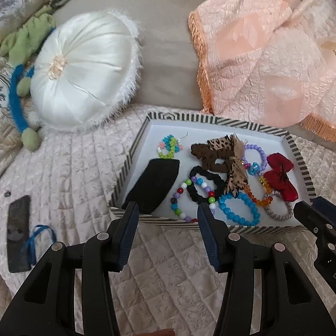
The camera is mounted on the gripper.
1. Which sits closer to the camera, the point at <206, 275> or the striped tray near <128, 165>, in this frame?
The point at <206, 275>.
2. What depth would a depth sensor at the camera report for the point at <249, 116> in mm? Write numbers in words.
Three hundred fifty-four millimetres.
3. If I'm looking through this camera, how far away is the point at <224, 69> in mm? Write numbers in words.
Three hundred one millimetres.
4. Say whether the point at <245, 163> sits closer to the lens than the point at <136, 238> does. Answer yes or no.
No.
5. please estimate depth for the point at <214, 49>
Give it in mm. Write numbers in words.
Two hundred seventy-four millimetres.
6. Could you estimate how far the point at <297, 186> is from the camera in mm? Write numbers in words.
Two hundred thirty-five millimetres.
